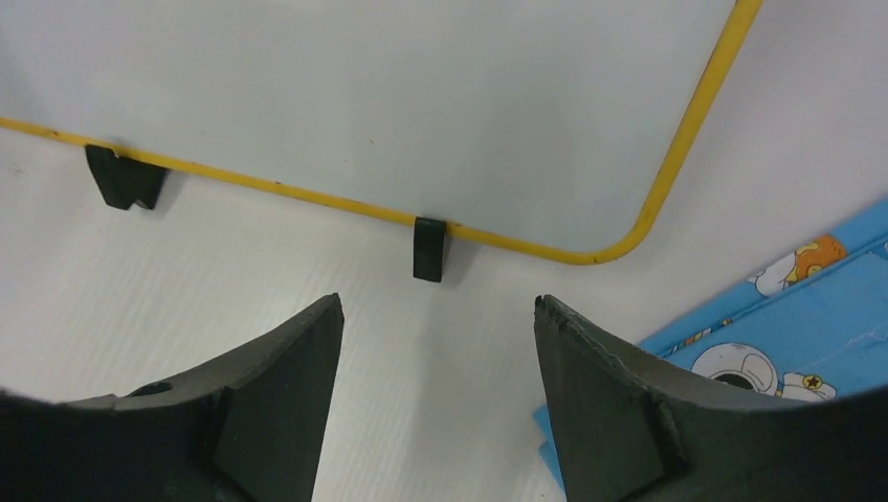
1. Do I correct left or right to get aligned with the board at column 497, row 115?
Right
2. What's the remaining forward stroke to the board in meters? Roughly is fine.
0.05 meters
